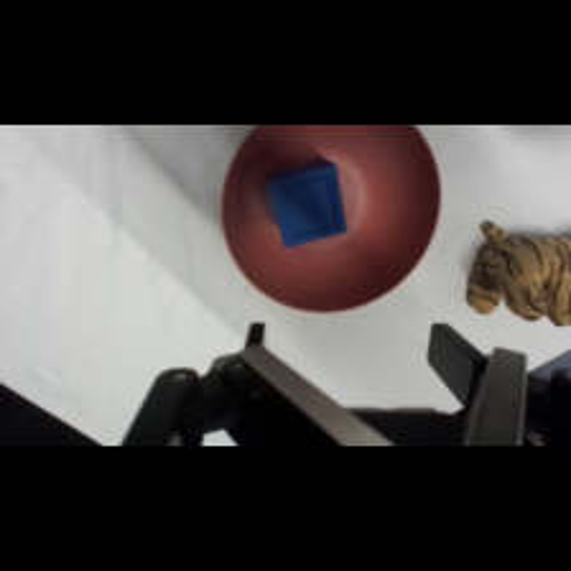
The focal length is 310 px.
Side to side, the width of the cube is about 61 mm.
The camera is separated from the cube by 276 mm.
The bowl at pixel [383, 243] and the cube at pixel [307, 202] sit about 84 mm from each other.
